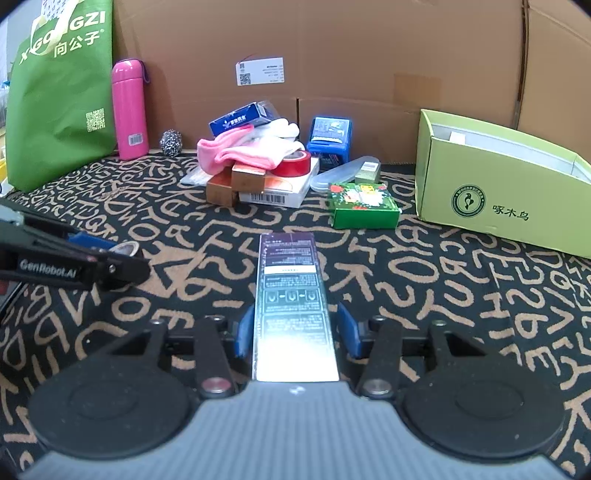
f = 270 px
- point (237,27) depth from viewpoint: 0.324 m.
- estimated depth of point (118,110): 0.392 m.
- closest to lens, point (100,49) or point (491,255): Point (491,255).
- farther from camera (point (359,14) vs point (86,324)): Point (359,14).
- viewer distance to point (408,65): 0.296 m.
